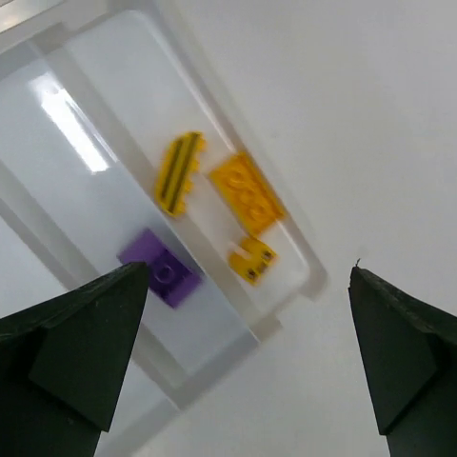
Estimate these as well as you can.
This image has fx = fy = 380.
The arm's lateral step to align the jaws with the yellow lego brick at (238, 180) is 1.2 centimetres left.
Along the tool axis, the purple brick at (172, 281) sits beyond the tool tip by 6.4 centimetres.
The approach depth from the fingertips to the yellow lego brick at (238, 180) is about 12.7 centimetres.
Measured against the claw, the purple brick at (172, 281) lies left.
